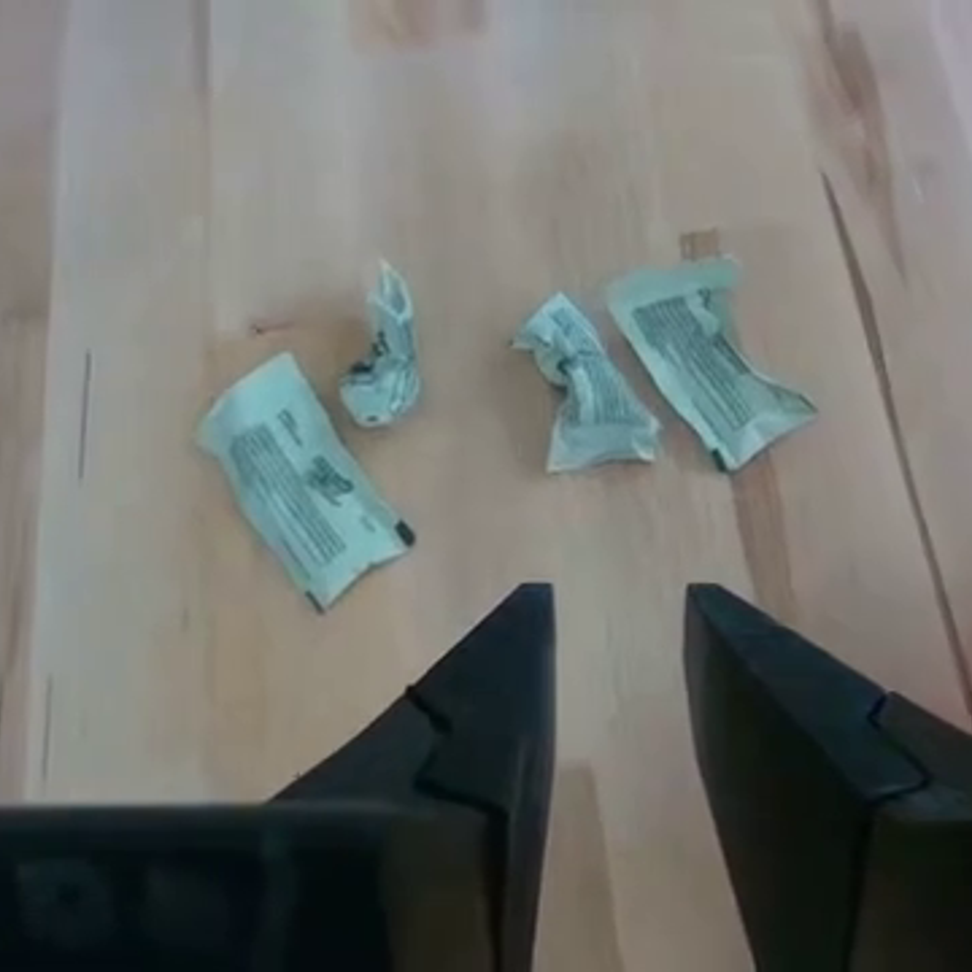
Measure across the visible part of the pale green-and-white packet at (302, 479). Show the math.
Actual size: about 2.9 cm
Edges: (247, 518), (345, 451)
Size in the image = sqrt((345 - 247)^2 + (518 - 451)^2) = 119 px
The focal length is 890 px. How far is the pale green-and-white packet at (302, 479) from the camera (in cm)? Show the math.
Depth = focal length * actual size / size in the image = 890 * 2.9 / 119 = 21.7 cm
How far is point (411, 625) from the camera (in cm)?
21.0
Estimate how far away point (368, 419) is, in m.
0.218
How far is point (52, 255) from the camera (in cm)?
24.8
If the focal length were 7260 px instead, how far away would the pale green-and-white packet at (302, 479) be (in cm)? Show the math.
Depth = focal length * actual size / size in the image = 7260 * 2.9 / 119 = 176.9 cm
